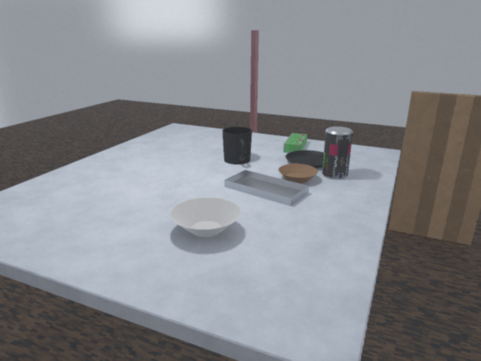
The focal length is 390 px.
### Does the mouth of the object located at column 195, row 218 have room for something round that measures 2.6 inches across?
yes

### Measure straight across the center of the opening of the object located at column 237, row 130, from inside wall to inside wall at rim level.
about 3.1 inches

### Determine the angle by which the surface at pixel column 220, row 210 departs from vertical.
about 46°

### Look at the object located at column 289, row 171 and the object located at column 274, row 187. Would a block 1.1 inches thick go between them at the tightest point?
no

